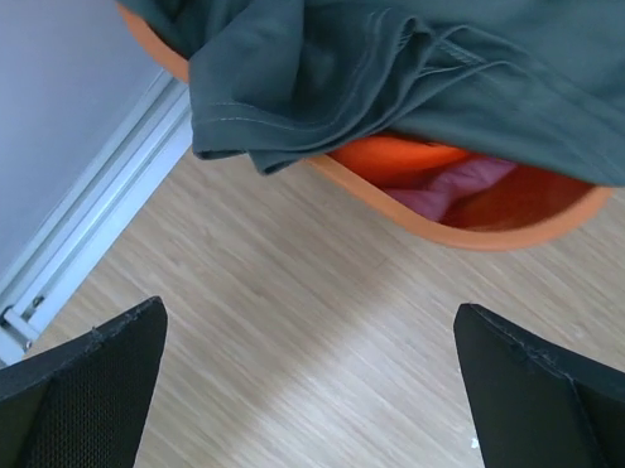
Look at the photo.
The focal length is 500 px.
<question>Okay, the spot at (145, 81) versus the spot at (89, 54): which one's closer to the camera?</question>
<answer>spot at (89, 54)</answer>
<question>Okay, the spot at (575, 450) versus the spot at (366, 266): which one's closer to the camera?</question>
<answer>spot at (575, 450)</answer>
<question>Okay, the spot at (476, 241) versus the spot at (433, 270): which one's closer to the camera?</question>
<answer>spot at (476, 241)</answer>
